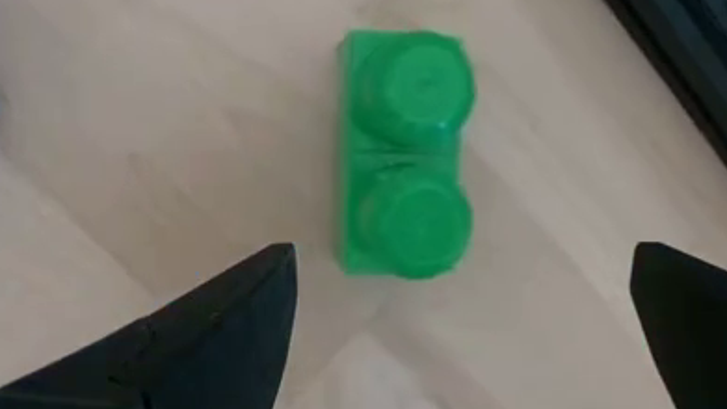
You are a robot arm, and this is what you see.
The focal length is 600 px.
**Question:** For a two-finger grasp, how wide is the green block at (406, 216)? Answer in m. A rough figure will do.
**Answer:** roughly 0.03 meters

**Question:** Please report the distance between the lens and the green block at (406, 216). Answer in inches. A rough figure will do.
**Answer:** roughly 5 inches

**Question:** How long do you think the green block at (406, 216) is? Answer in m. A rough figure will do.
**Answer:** roughly 0.06 meters

